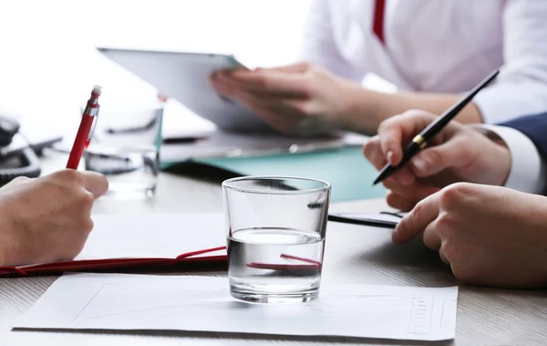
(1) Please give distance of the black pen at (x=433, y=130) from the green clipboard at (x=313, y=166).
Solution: 220 millimeters.
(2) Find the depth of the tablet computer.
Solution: 1254 millimeters.
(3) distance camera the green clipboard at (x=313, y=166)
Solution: 1157 millimeters.
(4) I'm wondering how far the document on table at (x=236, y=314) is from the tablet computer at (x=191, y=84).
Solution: 559 millimeters.
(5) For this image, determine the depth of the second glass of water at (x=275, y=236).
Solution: 743 millimeters.
